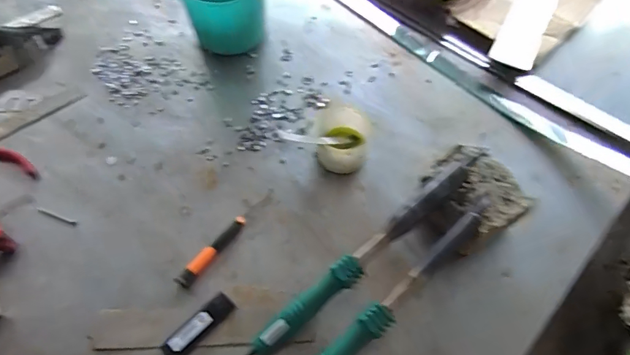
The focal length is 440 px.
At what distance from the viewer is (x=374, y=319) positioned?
40.5cm

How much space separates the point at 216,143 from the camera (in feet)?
1.845

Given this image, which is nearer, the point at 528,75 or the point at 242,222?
the point at 242,222

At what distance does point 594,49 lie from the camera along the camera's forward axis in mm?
658

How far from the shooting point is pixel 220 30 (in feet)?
1.943

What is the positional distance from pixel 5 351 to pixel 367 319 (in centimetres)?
35.4

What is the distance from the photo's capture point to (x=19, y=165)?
540mm

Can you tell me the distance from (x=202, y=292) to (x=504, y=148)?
1.331ft

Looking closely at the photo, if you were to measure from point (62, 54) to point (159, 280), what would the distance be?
1.272 ft

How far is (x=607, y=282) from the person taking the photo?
1174mm

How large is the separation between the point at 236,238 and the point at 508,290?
0.295 m

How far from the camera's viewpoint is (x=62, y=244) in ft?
1.611

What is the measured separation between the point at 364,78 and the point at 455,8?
0.610 feet

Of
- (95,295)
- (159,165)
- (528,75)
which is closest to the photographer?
(95,295)

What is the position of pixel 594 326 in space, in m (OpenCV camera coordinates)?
(0.730, 0.389, 1.155)

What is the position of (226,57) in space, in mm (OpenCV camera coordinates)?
(-128, -173, 637)

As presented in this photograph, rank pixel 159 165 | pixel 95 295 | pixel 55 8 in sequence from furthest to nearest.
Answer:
pixel 55 8
pixel 159 165
pixel 95 295

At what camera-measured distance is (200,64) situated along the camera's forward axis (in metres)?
0.633

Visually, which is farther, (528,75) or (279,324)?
(528,75)

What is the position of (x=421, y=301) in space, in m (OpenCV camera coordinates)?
(0.110, 0.129, 0.458)

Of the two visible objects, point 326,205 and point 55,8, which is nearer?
point 326,205

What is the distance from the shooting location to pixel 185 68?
62.5 centimetres

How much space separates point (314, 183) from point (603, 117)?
1.303ft
